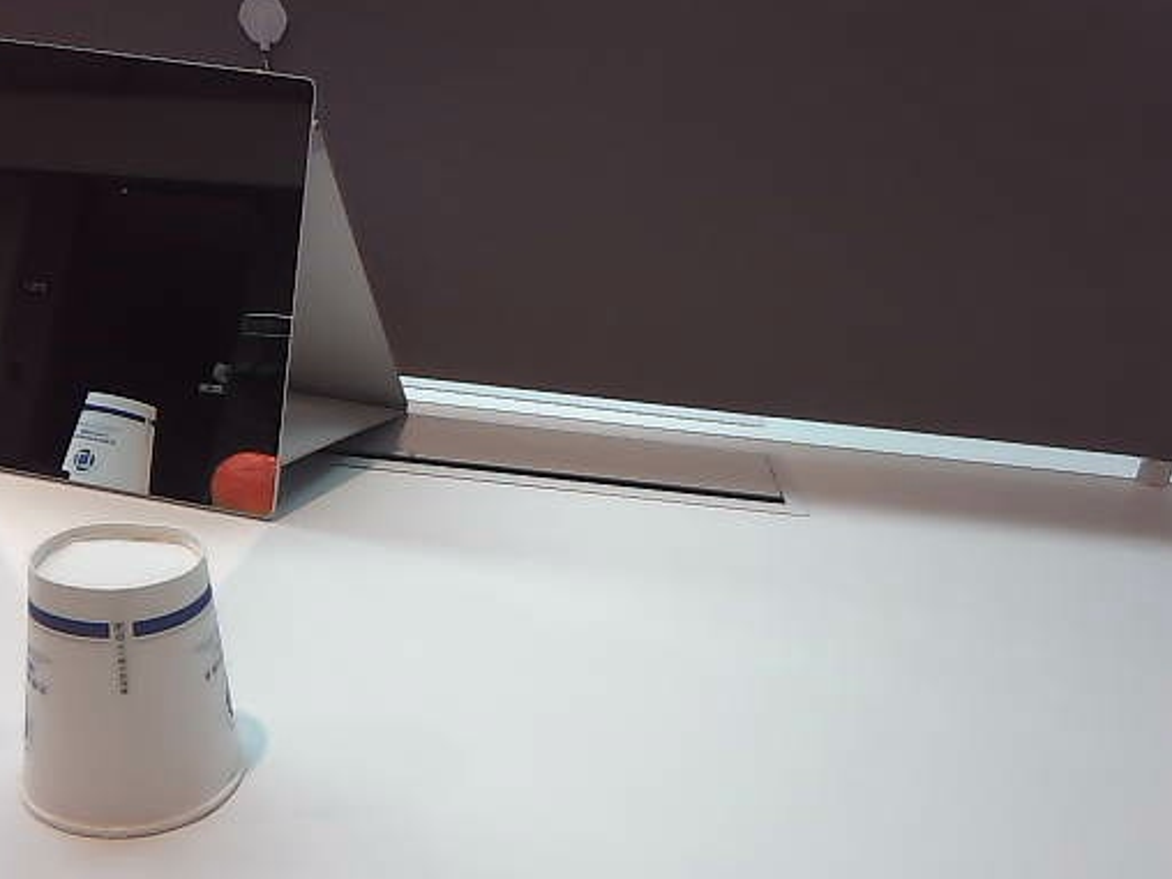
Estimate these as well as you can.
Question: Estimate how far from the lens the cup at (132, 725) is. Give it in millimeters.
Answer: 337

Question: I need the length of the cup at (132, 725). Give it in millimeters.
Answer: 103

